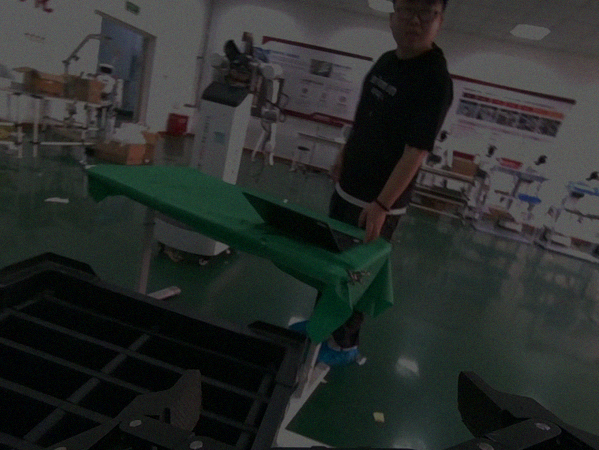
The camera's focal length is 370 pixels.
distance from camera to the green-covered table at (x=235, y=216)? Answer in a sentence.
The range from the camera to the green-covered table at (x=235, y=216) is 1.31 metres.
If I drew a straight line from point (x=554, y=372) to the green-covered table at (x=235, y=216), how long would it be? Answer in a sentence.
From point (x=554, y=372) to the green-covered table at (x=235, y=216) it is 2.21 metres.
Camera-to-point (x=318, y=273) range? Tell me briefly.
The distance from the camera to point (x=318, y=273) is 1.05 metres.
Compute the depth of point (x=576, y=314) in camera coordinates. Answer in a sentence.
As far as I can tell, point (x=576, y=314) is 3.30 metres from the camera.
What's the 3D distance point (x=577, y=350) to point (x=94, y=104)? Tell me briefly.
Going straight from point (x=577, y=350) to point (x=94, y=104) covers 5.44 metres.
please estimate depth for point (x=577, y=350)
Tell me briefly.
The photo places point (x=577, y=350) at a depth of 2.60 metres.
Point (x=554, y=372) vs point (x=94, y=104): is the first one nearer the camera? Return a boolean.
true
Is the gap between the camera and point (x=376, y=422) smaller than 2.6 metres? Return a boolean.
true
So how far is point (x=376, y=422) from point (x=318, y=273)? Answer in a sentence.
Point (x=318, y=273) lies at a distance from point (x=376, y=422) of about 0.84 metres.
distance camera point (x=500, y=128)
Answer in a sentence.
In this image, the depth of point (x=500, y=128) is roughly 6.22 metres.
